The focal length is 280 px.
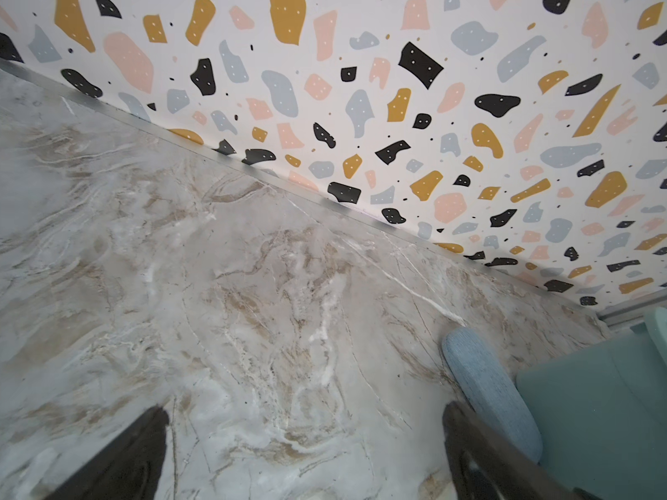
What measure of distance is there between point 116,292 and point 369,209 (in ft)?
1.275

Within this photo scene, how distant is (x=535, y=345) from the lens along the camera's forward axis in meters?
0.509

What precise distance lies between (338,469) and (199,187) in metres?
0.343

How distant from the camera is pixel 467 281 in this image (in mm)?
514

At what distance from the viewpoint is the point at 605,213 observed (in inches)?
19.29

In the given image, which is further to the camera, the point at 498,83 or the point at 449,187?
the point at 449,187

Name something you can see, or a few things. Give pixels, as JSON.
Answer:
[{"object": "blue fabric glasses case", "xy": [487, 390]}]

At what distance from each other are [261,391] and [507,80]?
0.421 metres

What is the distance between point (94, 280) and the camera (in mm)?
248

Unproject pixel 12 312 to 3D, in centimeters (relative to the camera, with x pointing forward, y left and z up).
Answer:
(20.8, 27.3, -4.9)

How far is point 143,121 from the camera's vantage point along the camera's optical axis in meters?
0.378

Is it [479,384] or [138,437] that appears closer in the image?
[138,437]

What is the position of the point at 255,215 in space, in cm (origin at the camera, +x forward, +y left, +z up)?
(37.5, 10.9, 4.3)

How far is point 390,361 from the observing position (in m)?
0.358

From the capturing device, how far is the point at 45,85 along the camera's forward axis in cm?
33.1

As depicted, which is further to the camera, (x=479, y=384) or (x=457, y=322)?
(x=457, y=322)

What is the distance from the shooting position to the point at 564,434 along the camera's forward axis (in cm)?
35.6

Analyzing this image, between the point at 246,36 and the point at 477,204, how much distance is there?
1.335 ft
